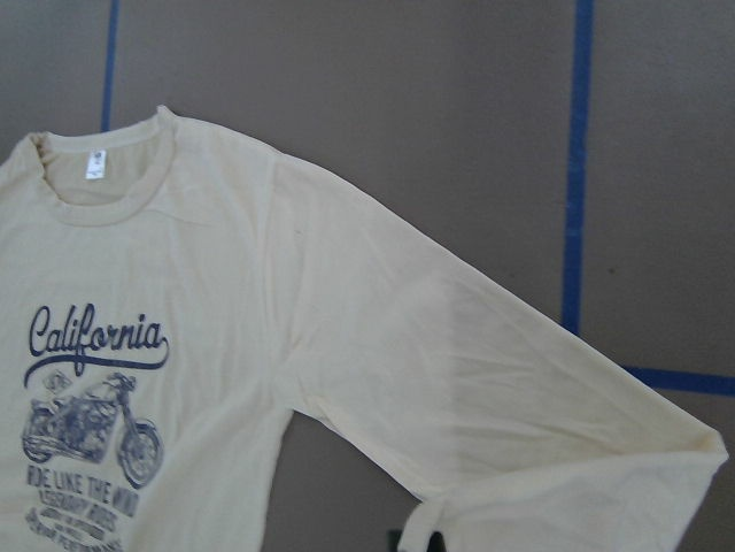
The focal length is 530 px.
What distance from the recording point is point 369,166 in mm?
367

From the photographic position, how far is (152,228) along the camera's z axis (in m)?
0.44

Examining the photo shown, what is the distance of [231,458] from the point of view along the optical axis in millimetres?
390

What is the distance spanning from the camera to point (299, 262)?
0.37 m

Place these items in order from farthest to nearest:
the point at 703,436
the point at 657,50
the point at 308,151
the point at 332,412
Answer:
the point at 308,151 > the point at 332,412 > the point at 657,50 > the point at 703,436

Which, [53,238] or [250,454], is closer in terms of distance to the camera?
[250,454]

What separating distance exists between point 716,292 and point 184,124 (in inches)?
15.45

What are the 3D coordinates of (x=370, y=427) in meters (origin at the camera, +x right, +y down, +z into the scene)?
(0.001, 0.101, 0.350)

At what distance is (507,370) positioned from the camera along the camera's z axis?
1.044 ft

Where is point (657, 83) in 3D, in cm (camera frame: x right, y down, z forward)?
(16.2, -10.7, 29.7)

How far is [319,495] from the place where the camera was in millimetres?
364

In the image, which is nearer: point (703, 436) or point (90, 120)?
point (703, 436)

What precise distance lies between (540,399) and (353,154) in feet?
0.66

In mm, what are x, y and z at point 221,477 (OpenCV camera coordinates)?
(-109, 151, 393)

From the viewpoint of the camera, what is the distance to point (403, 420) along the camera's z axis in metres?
0.34

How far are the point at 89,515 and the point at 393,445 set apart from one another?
28.7cm

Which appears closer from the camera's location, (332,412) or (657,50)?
(657,50)

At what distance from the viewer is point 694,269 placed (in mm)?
283

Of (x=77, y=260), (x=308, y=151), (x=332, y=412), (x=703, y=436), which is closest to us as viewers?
(x=703, y=436)

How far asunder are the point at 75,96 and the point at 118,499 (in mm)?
365

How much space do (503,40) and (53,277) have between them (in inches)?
16.65

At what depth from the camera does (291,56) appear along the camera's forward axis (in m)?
0.40

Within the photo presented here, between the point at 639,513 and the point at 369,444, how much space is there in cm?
16.0
